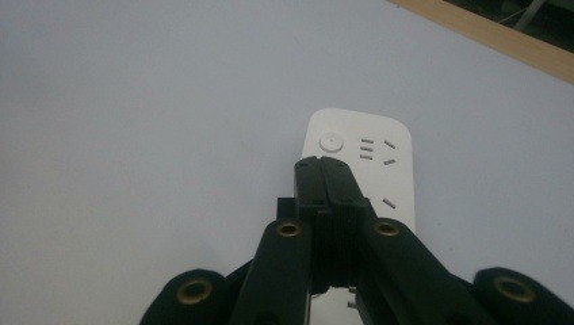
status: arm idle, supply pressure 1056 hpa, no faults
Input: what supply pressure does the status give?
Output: the supply pressure is 1056 hpa.
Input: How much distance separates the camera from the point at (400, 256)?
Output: 6.1 cm.
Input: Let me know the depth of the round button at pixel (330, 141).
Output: 18.1 cm.
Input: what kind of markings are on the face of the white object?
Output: small narrow plug slots
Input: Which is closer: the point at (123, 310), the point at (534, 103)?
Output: The point at (123, 310).
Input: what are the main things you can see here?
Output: power strip, black gripper, pale tabletop
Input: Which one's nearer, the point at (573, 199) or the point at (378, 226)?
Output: The point at (378, 226).
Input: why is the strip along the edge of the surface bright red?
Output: it's not red, it's light wood-coloured
